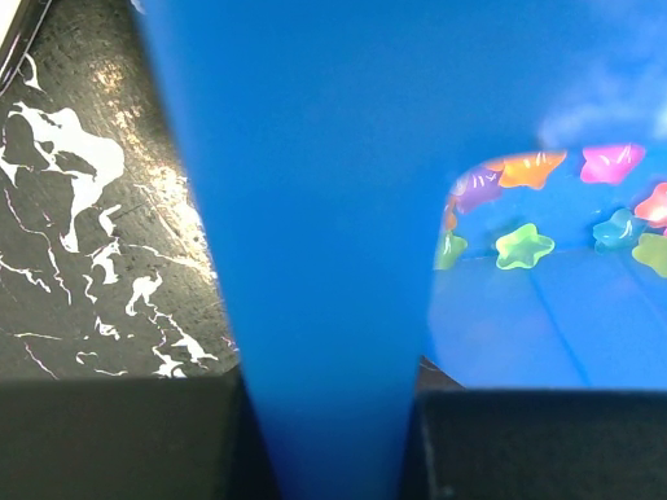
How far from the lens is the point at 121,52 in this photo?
0.175 metres

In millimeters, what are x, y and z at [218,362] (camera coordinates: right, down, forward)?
(-56, 54, 248)

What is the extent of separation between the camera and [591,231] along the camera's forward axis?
18.8 centimetres

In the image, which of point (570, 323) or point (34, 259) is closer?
point (570, 323)

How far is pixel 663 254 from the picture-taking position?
0.187m

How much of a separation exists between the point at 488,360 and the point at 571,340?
3.1cm

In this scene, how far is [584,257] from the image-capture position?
0.188 metres

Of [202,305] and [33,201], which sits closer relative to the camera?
[33,201]

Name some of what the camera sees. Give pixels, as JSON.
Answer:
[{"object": "blurred blue bin", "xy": [325, 154]}]

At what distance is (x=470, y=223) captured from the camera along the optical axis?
184 millimetres

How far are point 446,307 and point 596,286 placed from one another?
57mm

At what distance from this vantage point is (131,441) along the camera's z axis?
0.032 meters

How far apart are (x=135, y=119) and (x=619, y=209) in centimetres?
18.5

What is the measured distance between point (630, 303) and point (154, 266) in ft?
0.608

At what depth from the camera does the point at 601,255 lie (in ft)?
0.616

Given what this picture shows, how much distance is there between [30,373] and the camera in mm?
224

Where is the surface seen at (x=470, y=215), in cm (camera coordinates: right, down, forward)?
(5.0, -1.3, 18.2)

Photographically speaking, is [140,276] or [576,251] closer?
[576,251]
